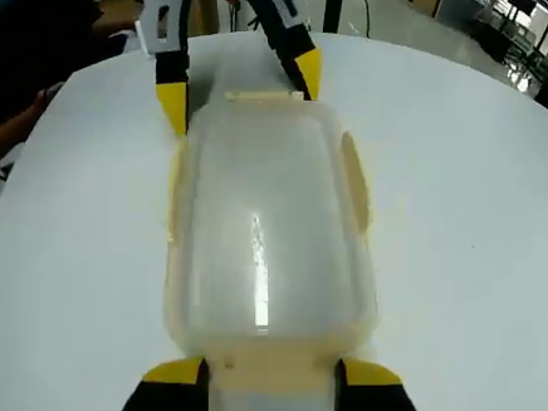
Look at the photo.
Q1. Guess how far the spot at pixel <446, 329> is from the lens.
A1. Around 4.8 inches

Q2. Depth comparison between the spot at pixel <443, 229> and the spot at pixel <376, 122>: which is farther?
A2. The spot at pixel <376, 122>

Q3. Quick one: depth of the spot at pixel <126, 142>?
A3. Around 7.7 inches

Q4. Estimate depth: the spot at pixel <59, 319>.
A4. Around 4.7 inches

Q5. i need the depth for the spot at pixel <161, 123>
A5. Around 8.1 inches

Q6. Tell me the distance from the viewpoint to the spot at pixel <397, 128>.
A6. Around 8.2 inches

